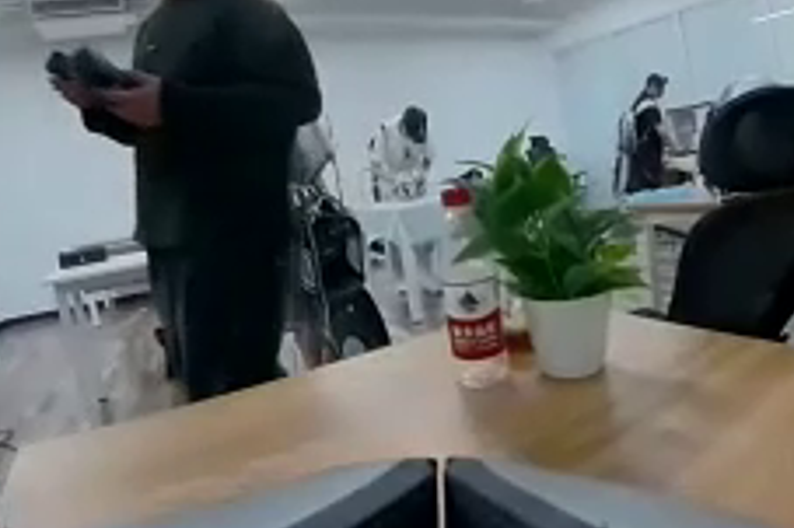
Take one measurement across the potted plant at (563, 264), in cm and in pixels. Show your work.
True size ≈ 21.8 cm
Opposite edges: (497, 163), (608, 333)
Size in pixels = √((608 - 497)² + (333 - 163)²) = 203 px
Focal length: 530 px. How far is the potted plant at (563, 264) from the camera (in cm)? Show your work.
Distance from the camera = focal length × true size / size in pixels = 530 × 21.8 / 203 = 56.9 cm
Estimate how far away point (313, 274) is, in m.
2.151
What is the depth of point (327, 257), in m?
2.277
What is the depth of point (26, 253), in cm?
449.9
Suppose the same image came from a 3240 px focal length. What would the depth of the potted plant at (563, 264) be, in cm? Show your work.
Distance from the camera = focal length × true size / size in pixels = 3240 × 21.8 / 203 = 347.9 cm
